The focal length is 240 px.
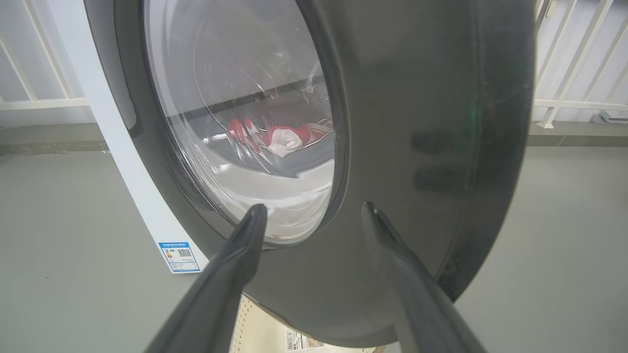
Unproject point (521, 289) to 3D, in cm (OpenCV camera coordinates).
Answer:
(52.7, 29.4, 57.8)

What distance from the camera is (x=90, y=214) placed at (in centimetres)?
80.9

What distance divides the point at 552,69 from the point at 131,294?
6.439ft

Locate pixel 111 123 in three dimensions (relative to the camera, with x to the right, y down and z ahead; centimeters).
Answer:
(-32.2, -7.9, 37.1)

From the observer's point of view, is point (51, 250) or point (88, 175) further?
point (88, 175)

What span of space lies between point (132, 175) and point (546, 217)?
1.199 metres

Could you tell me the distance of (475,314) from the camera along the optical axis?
1.738 ft

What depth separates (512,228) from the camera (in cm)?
75.2

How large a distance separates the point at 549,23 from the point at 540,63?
18.1 centimetres

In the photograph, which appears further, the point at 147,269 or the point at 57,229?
the point at 57,229

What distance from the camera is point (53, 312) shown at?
525 mm

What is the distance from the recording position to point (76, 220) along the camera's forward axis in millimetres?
782

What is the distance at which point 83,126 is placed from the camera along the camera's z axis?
1.176m

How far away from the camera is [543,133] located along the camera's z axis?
1240mm

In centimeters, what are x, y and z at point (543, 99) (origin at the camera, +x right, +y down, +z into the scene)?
(125.9, -39.8, 124.1)

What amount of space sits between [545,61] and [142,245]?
1898 mm

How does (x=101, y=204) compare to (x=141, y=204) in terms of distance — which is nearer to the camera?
(x=141, y=204)

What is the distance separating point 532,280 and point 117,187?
141.5 centimetres

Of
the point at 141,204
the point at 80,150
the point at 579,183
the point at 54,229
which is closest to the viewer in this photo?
the point at 141,204

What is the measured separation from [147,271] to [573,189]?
1.543 meters

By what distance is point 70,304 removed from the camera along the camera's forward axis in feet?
1.783

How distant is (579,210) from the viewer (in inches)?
32.10

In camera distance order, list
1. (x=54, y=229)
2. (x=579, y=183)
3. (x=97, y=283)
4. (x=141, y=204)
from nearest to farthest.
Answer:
(x=141, y=204), (x=97, y=283), (x=54, y=229), (x=579, y=183)
